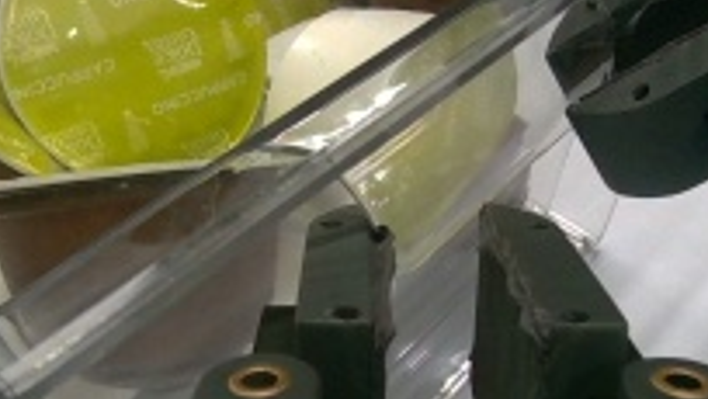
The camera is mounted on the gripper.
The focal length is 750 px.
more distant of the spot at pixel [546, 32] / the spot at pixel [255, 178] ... the spot at pixel [546, 32]
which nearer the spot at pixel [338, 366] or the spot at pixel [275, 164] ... the spot at pixel [338, 366]
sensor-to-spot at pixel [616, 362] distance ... 3 inches
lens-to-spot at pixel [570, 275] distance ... 3 inches
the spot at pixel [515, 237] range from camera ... 4 inches
